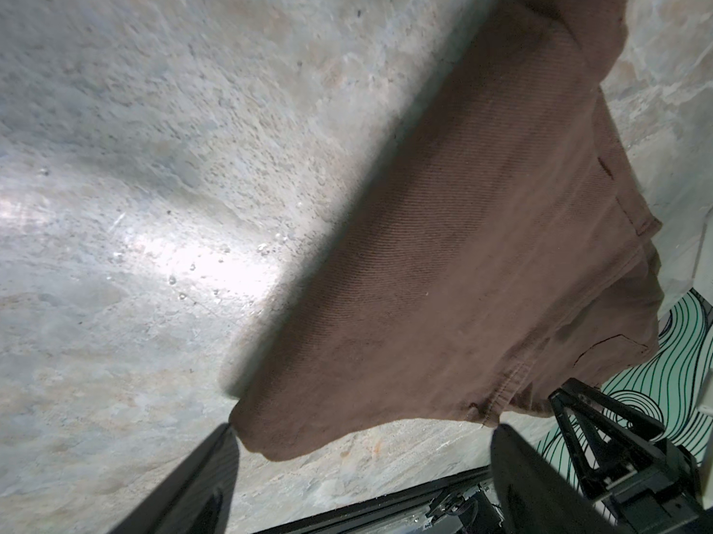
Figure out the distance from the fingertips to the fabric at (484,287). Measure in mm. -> Roughly 145 mm
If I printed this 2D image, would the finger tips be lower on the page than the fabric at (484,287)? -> Yes
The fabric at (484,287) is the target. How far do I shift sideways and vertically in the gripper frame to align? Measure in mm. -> Right 81 mm and down 27 mm
